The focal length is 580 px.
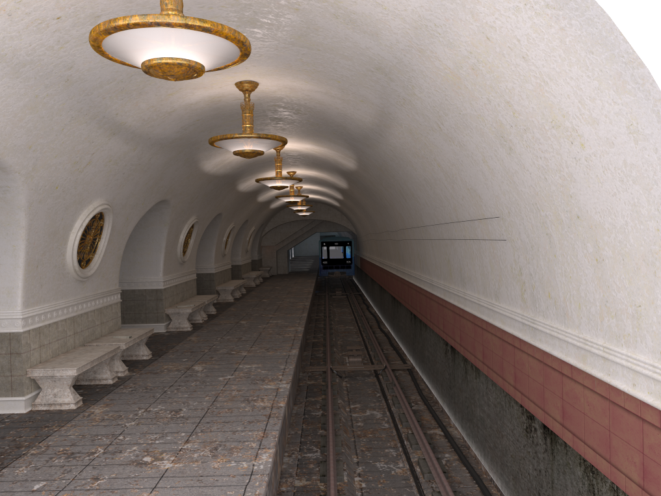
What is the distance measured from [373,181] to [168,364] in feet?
18.8

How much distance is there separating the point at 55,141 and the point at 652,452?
6152 millimetres

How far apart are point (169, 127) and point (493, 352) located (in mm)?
5410

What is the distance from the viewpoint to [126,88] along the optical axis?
6.34 metres

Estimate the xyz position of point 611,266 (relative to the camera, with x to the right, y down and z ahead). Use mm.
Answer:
(1812, 122, 3721)

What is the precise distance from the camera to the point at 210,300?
15.2 m

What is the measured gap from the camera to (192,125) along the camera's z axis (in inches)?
347

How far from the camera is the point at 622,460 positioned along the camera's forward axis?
3791 mm

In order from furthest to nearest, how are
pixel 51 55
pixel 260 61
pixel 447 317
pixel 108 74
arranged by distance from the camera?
1. pixel 447 317
2. pixel 260 61
3. pixel 108 74
4. pixel 51 55

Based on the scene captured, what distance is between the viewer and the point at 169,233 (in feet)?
42.3

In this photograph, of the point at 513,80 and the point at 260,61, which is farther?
the point at 260,61

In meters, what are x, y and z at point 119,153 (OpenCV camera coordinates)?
(-2.91, -1.30, 7.93)

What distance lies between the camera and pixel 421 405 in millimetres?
10319

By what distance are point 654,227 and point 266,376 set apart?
20.8 ft

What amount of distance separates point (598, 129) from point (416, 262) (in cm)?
887

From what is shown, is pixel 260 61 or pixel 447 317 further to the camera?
pixel 447 317

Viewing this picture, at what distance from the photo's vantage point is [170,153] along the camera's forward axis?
31.2 ft

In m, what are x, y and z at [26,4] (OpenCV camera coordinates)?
(-2.18, -1.75, 4.14)

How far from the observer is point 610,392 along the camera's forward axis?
392 centimetres

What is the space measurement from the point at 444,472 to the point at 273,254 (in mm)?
26472

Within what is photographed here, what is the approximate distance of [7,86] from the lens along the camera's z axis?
4906mm

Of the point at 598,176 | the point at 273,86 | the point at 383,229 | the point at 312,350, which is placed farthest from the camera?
the point at 383,229

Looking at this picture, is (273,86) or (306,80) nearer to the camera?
(306,80)
